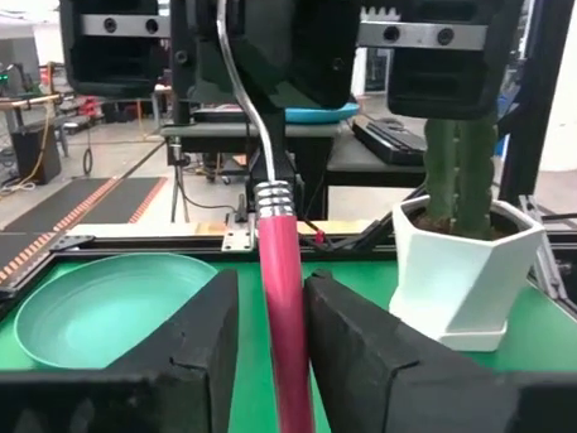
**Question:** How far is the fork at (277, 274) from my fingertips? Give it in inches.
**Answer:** 0.4

